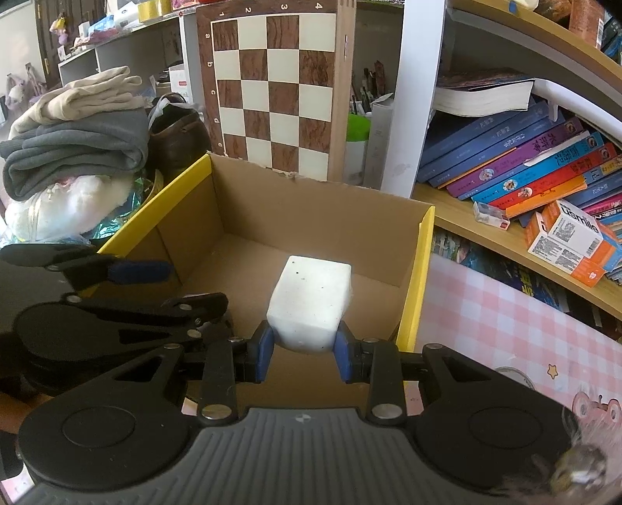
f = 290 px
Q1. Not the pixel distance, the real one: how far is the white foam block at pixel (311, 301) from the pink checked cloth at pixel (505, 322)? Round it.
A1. Measured in 3D, the distance from the white foam block at pixel (311, 301) to the pink checked cloth at pixel (505, 322) is 0.29 m.

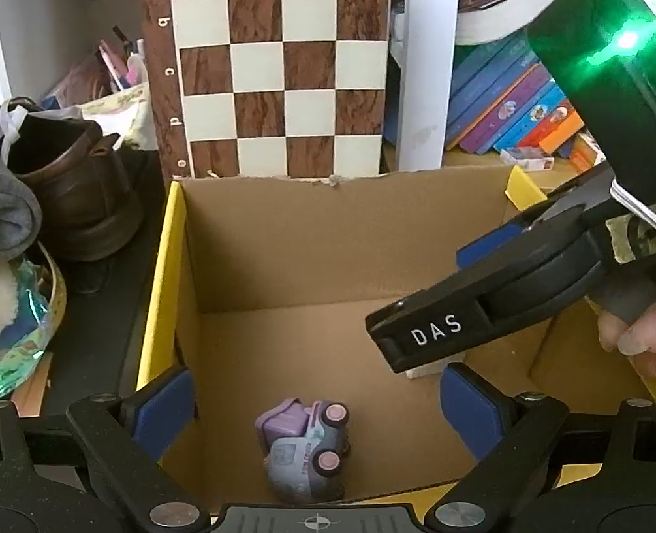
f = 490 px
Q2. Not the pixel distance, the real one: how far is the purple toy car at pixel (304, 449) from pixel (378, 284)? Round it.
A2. Measured in 3D, the distance from the purple toy car at pixel (304, 449) to pixel (378, 284) is 0.17 m.

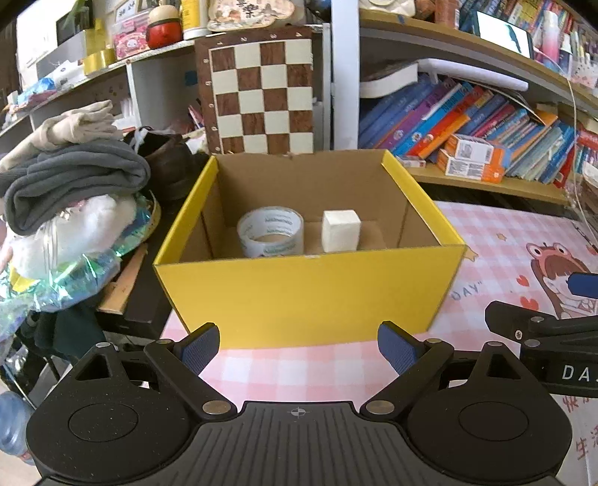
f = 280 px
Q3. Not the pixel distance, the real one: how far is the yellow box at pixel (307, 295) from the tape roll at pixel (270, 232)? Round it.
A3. Measured in 3D, the distance from the yellow box at pixel (307, 295) to the tape roll at pixel (270, 232) is 0.20 m.

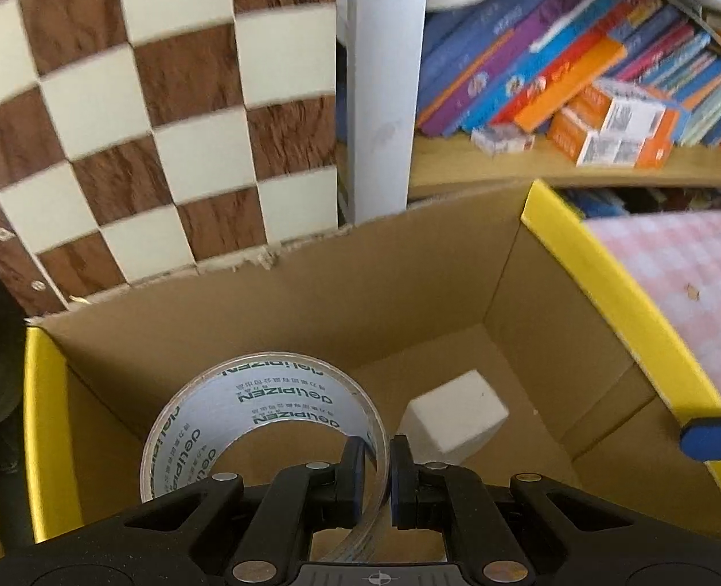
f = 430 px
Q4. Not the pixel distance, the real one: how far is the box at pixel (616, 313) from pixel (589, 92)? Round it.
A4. Measured in 3D, the distance from the box at pixel (616, 313) to pixel (589, 92) is 0.28 m.

